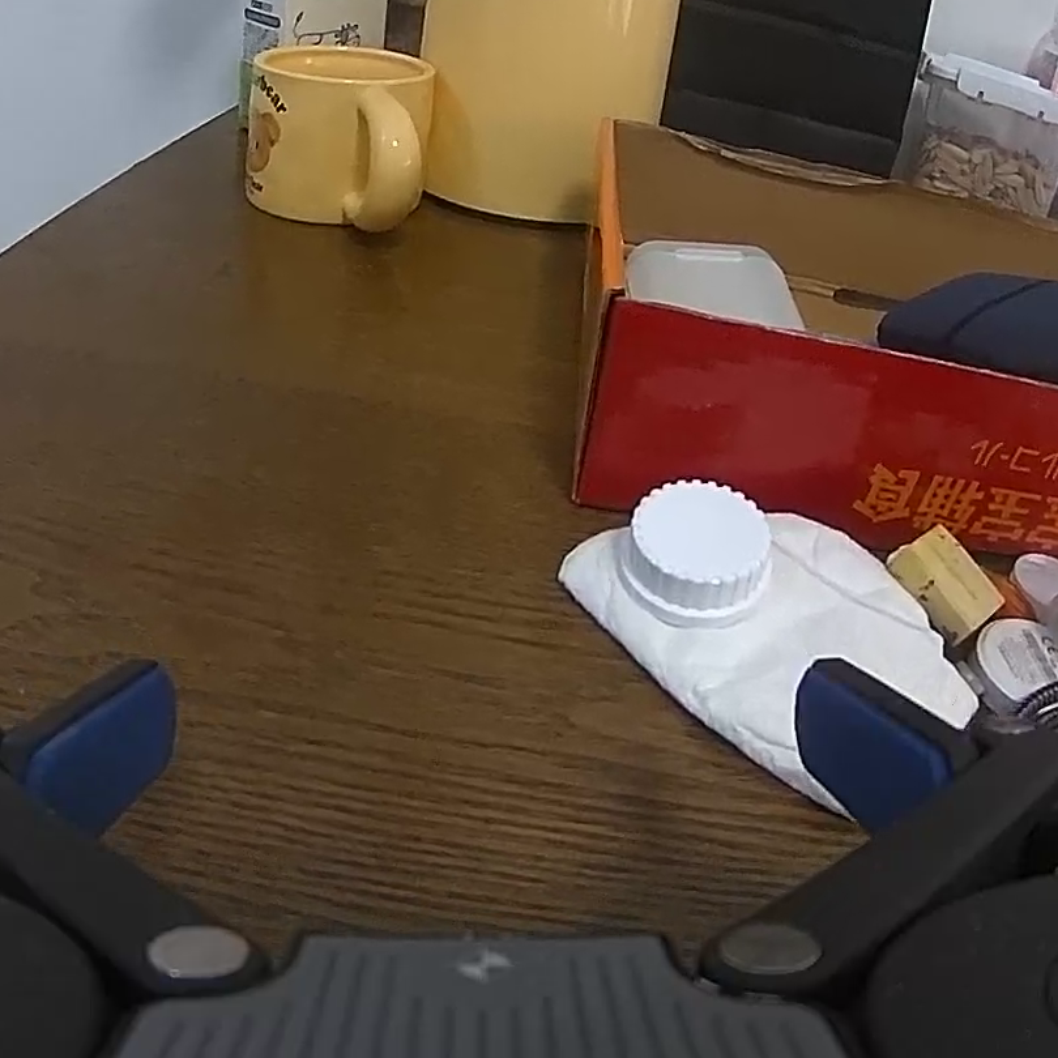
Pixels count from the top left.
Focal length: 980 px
Query: Given a maximum jaw aperture of 60mm, is the ribbed white cap at 692,559 narrow enough to be grasped between the jaws?
Result: yes
Query: Should the ribbed white cap at 692,559 be slid right or left to be centred horizontally, assuming the camera doesn't move?
Result: left
